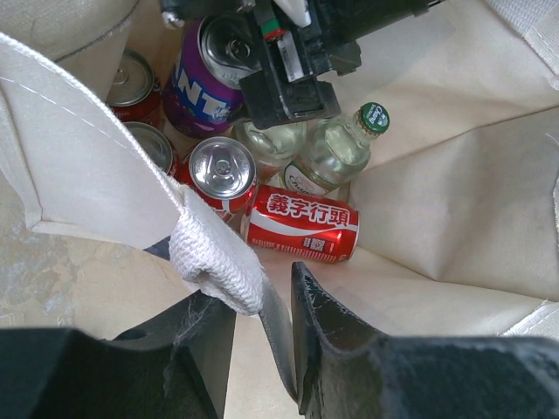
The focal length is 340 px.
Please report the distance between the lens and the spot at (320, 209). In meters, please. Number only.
0.338
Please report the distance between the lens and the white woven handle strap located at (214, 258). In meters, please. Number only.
0.095
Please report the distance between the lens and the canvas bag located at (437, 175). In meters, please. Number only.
0.323
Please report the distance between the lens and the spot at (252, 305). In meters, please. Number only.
0.108
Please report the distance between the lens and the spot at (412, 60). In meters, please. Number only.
0.249
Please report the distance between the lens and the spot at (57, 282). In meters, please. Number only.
0.315
